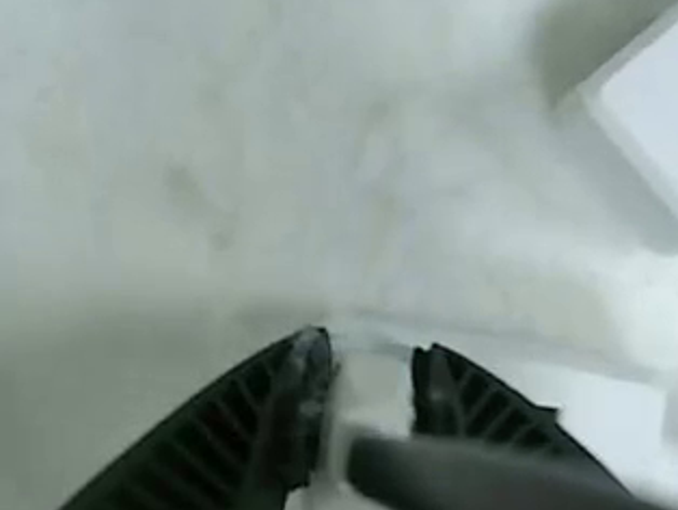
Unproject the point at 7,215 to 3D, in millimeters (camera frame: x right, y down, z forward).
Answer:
(-47, -6, 142)

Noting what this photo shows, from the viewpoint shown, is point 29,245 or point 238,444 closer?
point 238,444

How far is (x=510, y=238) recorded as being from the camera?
14.0cm

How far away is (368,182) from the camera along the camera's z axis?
14.1cm

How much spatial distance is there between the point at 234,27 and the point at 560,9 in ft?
0.155

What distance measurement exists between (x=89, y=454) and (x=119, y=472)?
3.5 cm

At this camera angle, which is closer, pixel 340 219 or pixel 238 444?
pixel 238 444

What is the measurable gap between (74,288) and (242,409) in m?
0.036

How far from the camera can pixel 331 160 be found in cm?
14.1

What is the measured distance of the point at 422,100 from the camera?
0.141 metres

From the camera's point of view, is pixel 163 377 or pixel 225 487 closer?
pixel 225 487

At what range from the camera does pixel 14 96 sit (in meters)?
0.142

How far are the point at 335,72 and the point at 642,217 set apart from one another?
0.049m

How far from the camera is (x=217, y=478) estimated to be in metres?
0.106

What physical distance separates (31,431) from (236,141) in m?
0.049

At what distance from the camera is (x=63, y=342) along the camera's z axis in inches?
5.48

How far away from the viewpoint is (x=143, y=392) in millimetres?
139

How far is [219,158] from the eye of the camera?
5.56 inches

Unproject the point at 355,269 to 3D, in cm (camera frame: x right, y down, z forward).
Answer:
(0.2, 0.2, 13.9)

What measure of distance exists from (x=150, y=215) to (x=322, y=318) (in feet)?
0.094

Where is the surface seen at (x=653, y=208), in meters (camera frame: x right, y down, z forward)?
(0.045, -0.007, 0.137)
